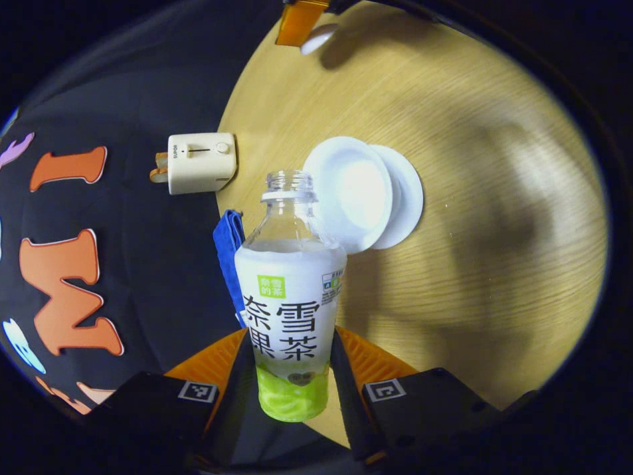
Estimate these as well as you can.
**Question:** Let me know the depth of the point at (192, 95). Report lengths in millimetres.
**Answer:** Depth: 466 millimetres.

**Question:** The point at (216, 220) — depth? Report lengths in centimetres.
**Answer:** 56 centimetres or so.

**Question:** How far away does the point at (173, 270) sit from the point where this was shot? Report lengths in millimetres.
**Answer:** It's roughly 433 millimetres from the lens.

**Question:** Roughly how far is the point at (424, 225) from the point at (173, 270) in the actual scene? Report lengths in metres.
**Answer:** ~0.53 metres

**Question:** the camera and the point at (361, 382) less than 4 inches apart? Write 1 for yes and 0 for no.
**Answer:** 1

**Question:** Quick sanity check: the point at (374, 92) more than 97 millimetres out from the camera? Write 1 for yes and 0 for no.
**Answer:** 1

